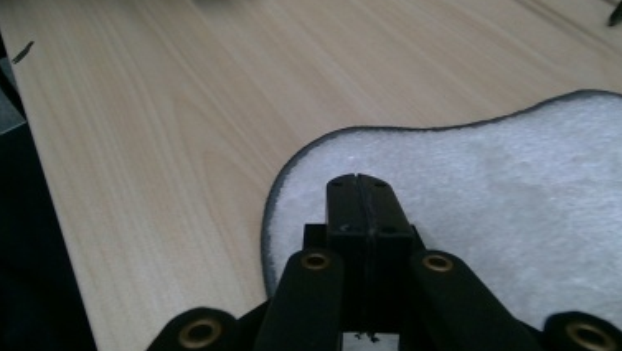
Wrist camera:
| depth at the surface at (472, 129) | 15.7cm. |
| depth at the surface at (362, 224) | 8.0cm. |
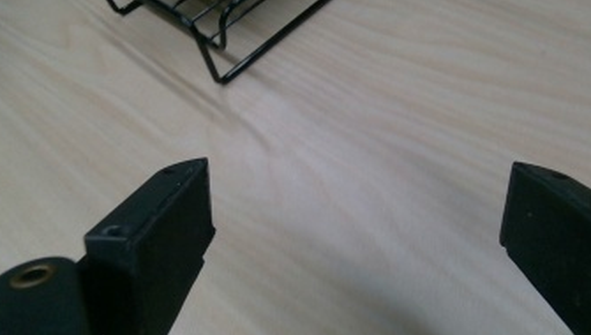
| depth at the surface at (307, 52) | 22.1cm. |
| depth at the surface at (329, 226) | 16.8cm. |
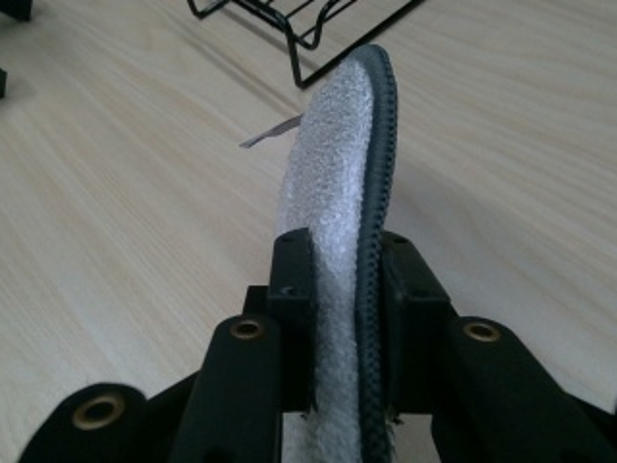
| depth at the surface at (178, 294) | 18.7cm. |
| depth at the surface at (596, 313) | 16.3cm. |
